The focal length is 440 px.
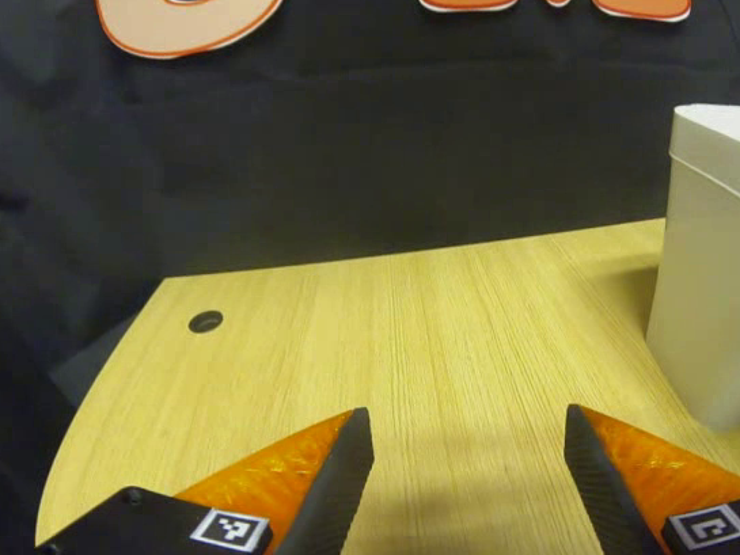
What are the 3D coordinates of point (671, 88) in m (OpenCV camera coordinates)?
(0.393, -0.284, 0.424)

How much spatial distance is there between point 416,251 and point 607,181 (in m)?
0.298

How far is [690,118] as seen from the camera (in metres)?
0.246

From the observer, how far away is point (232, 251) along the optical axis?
0.610 meters

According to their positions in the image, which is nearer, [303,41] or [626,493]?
[626,493]

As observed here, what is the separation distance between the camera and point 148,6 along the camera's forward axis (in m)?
0.359

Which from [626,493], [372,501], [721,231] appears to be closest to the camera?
[626,493]

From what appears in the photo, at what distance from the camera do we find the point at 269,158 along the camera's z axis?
1.661ft

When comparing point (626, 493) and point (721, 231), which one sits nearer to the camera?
point (626, 493)

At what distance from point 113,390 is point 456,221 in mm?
529

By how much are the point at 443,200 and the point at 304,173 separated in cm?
18.3

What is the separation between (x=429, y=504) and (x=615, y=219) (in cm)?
51.8

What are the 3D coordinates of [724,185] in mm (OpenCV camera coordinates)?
(244, -69, 222)

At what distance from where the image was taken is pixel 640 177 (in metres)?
0.519

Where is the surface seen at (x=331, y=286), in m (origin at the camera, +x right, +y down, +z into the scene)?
(-0.053, 0.015, 0.595)

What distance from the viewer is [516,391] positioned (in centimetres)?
39.4

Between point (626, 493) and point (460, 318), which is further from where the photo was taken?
point (460, 318)

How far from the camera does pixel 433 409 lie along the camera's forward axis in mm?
398

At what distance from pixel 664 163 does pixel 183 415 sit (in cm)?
73.3

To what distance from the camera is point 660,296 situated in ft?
1.180

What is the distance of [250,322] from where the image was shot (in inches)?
21.93

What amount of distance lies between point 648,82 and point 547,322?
0.381 meters

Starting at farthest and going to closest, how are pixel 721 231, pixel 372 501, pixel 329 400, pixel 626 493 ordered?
pixel 329 400, pixel 372 501, pixel 721 231, pixel 626 493
